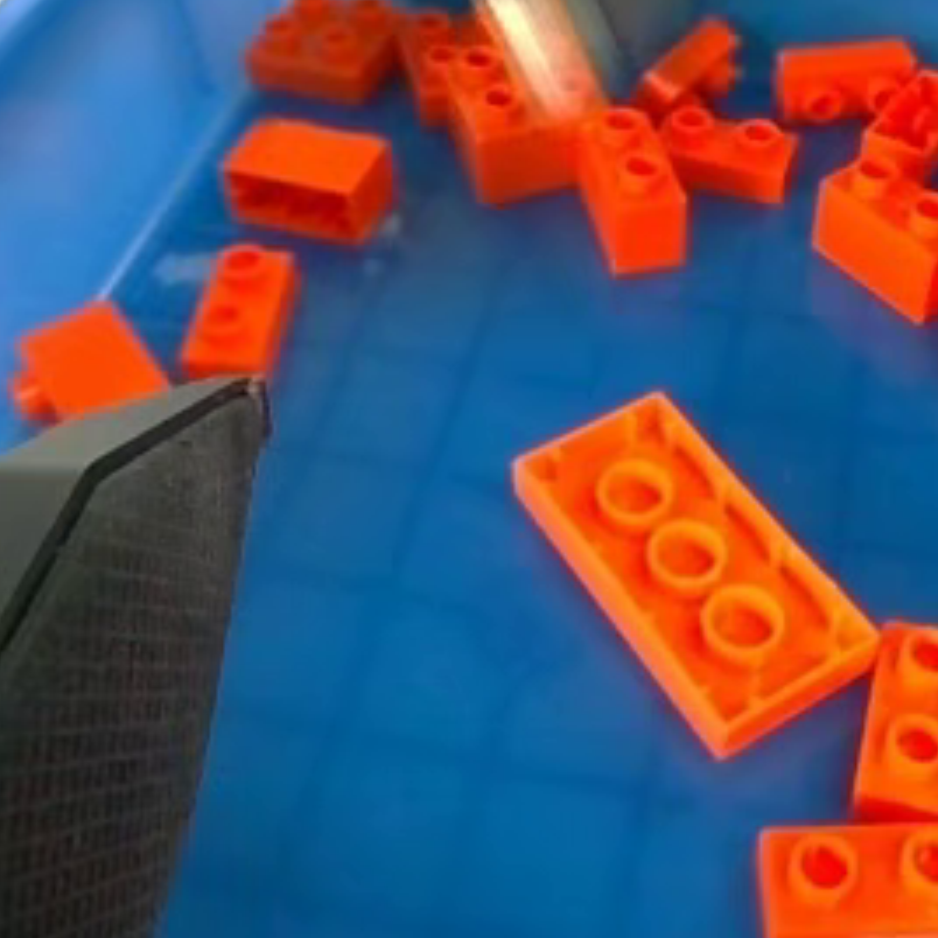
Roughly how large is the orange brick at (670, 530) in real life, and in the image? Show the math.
Actual span ≈ 6.0 cm
Edge pixels: (592, 425), (804, 708)
Span in the image = √((804 − 592)² + (708 − 425)²) = 354 px
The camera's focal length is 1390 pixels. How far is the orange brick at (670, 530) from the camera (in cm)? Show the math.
Distance = focal length × actual span / span in the image = 1390 × 6.0 / 354 = 23.6 cm
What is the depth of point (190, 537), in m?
0.085
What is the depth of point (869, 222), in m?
0.272
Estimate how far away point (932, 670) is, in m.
0.208
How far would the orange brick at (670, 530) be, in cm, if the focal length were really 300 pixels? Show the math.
Distance = focal length × actual span / span in the image = 300 × 6.0 / 354 = 5.1 cm
